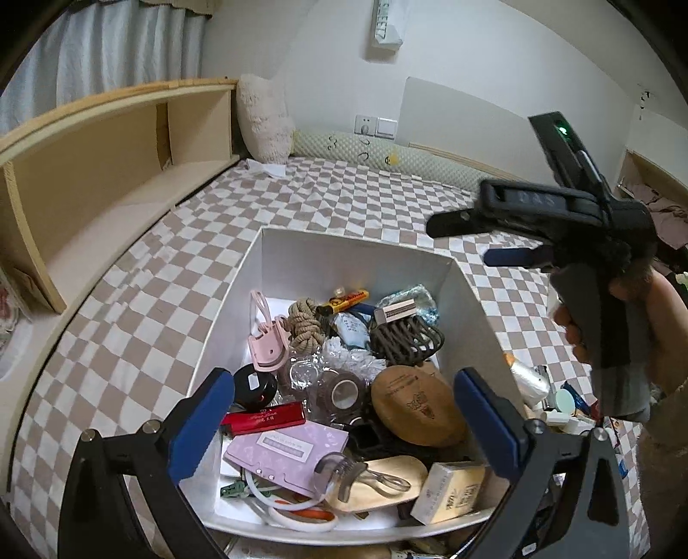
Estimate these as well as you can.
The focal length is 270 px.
Input: camera to pixel (543, 293) distance pls
1. 49.2 cm
2. 90.4 cm
Output: 1
Input: So which is further, pixel (369, 122) or pixel (215, 189)?
1. pixel (215, 189)
2. pixel (369, 122)
Output: 2
Input: camera distance: pixel (319, 249) less than pixel (333, 497)?
1. Yes
2. No
Output: 2
Input: Calculate the distance from pixel (333, 497) to pixel (319, 249).
1. 48.7 cm
2. 153.2 cm
3. 86.3 cm
4. 27.4 cm
Output: 4
Input: How far off is pixel (399, 375) from whoever took this picture?
1. 25.9 cm
2. 37.4 cm
3. 53.8 cm
Output: 1
Input: please estimate depth for pixel (234, 356)
1. 42.3 cm
2. 24.7 cm
Output: 2
Input: Distance of pixel (369, 122) relative to pixel (399, 375)?
1. 208.5 cm
2. 103.0 cm
Output: 2
